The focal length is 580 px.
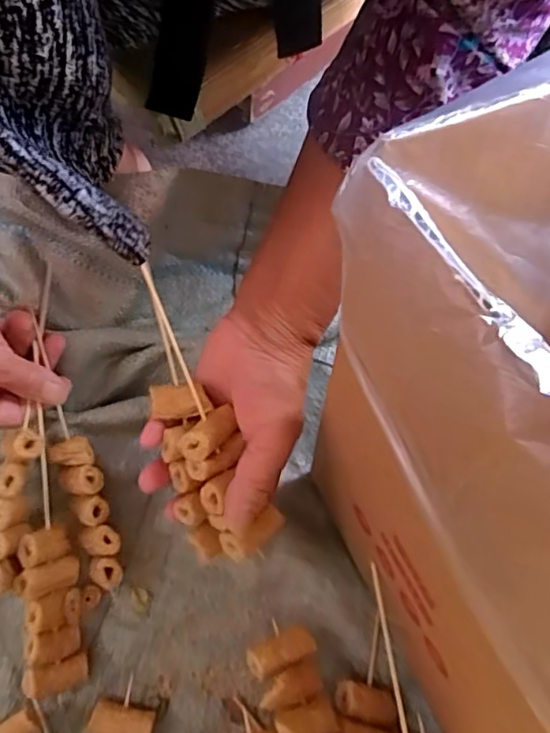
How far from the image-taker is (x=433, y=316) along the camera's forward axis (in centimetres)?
15.9

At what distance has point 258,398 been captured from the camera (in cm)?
34.8

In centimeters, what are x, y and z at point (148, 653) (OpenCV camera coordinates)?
(-8.7, 18.5, 42.5)

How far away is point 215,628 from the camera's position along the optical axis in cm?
43.5

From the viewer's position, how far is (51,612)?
1.317 feet

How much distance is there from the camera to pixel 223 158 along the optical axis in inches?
22.06

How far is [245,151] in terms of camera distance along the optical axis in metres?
0.564

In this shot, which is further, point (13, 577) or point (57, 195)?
point (13, 577)

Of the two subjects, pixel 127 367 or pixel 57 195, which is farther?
pixel 127 367

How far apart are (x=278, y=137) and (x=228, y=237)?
16.9 cm

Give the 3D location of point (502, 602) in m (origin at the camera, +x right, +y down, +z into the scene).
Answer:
(0.067, 0.067, 0.200)

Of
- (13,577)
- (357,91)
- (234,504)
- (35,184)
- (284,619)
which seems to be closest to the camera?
(35,184)

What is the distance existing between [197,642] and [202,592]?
0.029 m

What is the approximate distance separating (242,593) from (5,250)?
1.031ft

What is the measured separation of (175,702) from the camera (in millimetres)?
420

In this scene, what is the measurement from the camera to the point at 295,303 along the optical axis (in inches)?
13.29

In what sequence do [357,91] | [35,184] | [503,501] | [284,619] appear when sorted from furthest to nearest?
[284,619]
[357,91]
[35,184]
[503,501]

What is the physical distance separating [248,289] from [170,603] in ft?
0.754

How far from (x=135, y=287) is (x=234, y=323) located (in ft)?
0.409

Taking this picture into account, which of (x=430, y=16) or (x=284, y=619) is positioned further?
(x=284, y=619)

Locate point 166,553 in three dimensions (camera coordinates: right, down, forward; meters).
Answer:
(-0.080, 0.129, 0.447)

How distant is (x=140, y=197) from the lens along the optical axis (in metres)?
0.413

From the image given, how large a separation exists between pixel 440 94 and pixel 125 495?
1.138 ft
